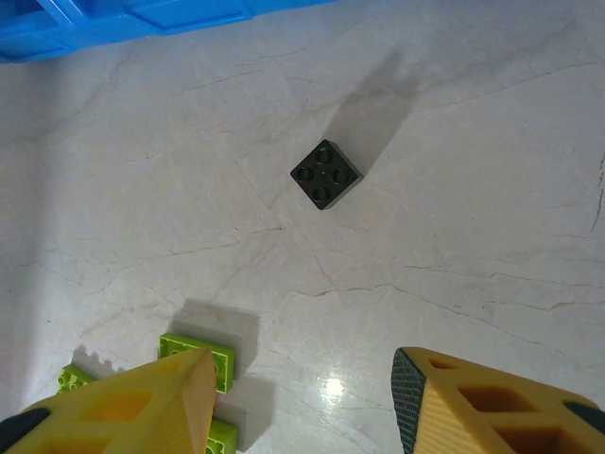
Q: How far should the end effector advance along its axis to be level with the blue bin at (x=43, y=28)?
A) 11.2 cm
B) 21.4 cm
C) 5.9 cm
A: B
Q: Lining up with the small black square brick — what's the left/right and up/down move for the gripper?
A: right 1.5 cm and up 0.1 cm
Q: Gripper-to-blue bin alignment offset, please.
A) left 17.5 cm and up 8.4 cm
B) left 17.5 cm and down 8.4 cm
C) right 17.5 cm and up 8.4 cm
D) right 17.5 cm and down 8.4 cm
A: A
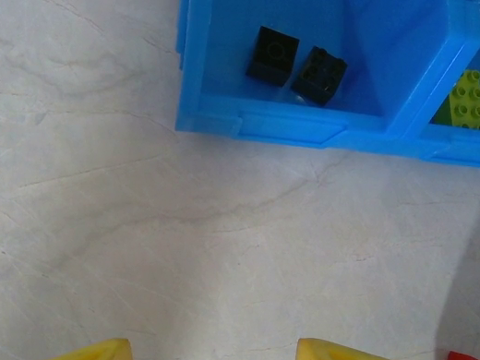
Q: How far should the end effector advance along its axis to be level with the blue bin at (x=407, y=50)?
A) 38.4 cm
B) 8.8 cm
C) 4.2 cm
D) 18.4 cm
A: D
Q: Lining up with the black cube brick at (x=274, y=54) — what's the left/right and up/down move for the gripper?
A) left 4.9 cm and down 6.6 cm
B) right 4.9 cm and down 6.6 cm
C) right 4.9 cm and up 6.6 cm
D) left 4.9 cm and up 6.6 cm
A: C
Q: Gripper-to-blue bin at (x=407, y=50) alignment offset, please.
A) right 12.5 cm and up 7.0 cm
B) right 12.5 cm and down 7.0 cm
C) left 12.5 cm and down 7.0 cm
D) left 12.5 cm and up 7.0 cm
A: A
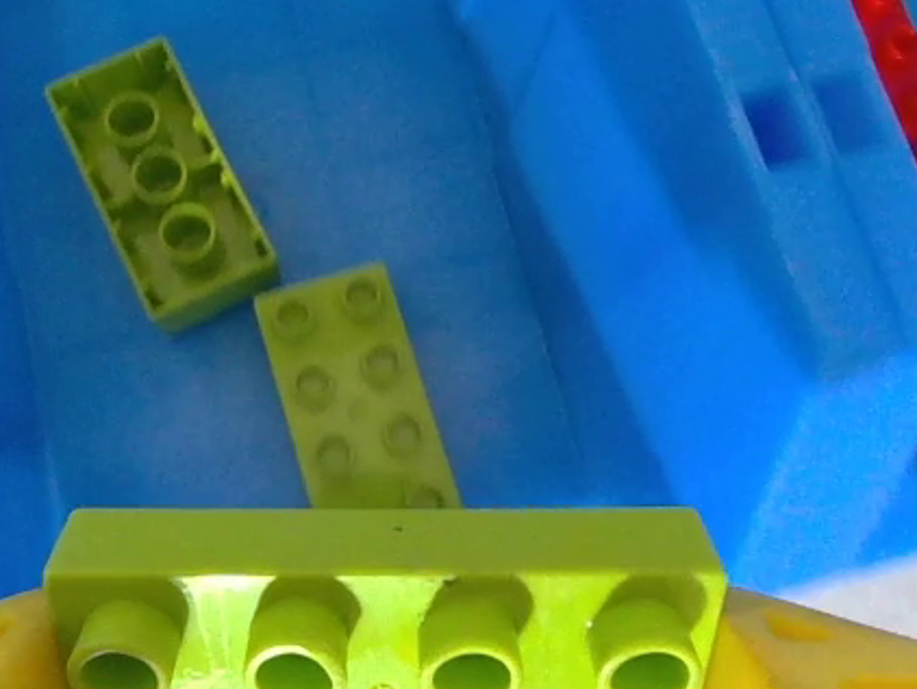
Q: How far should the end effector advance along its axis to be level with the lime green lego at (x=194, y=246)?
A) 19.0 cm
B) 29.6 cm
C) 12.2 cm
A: C
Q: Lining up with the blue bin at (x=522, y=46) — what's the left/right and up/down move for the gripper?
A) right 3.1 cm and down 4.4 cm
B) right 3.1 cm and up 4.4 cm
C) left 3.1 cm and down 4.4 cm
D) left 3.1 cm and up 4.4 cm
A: B
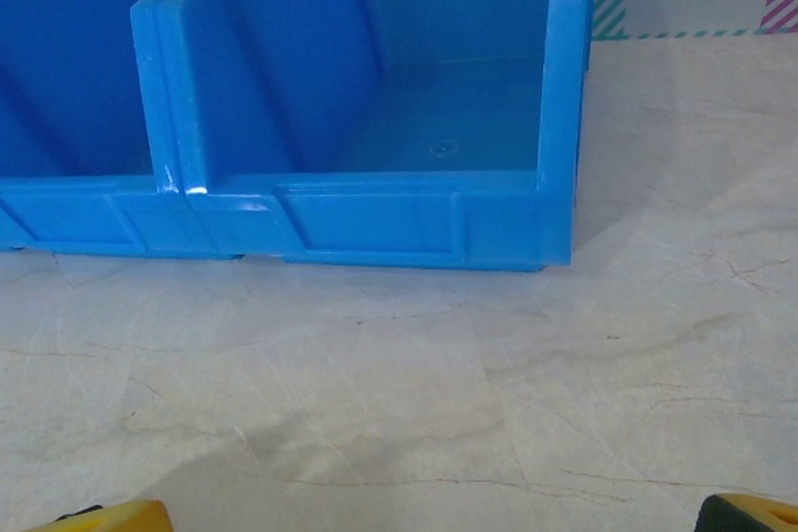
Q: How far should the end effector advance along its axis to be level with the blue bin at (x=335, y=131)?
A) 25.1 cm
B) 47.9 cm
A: A
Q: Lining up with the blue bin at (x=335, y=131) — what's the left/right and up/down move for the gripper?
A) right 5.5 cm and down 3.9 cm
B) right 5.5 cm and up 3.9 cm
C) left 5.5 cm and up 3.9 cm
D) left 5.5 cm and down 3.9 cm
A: C
